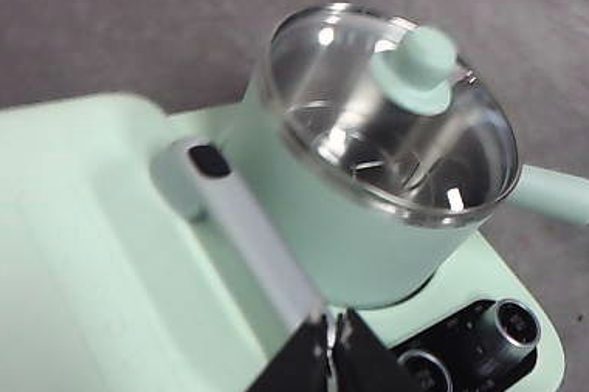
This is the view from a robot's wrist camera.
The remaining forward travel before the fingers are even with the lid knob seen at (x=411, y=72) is 25 cm.
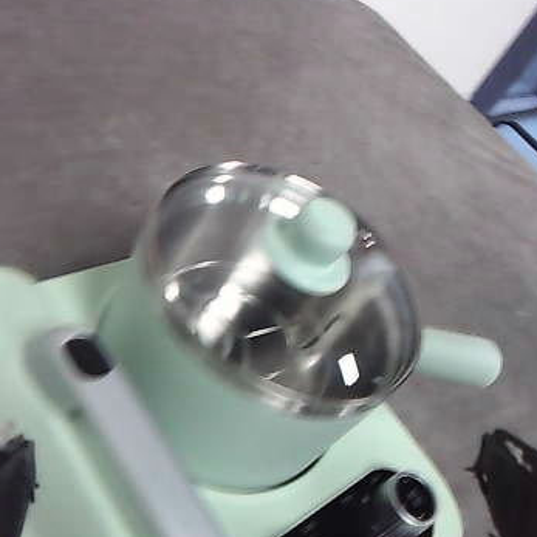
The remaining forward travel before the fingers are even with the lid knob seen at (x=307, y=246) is 21 cm.
